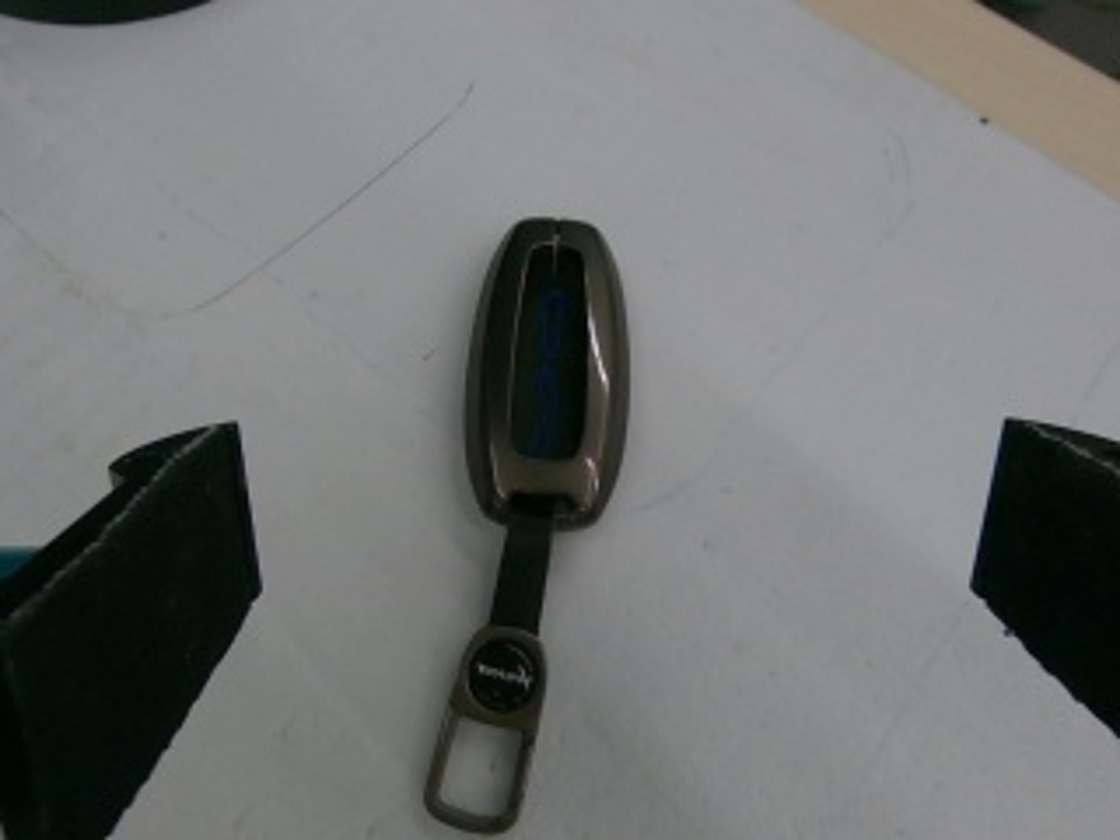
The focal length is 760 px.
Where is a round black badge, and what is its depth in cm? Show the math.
Location: (502, 666)
Opposite edges: (504, 642), (504, 712)
Apparent size = 712 - 642 = 70 px
True size ≈ 1.5 cm
Depth = focal length · true size / apparent size = 760 · 1.5 / 70 = 16.3 cm
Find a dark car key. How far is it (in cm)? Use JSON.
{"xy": [551, 344], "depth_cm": 19.2}
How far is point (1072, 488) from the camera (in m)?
0.078
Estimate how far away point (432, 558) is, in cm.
18.5
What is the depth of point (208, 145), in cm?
23.2
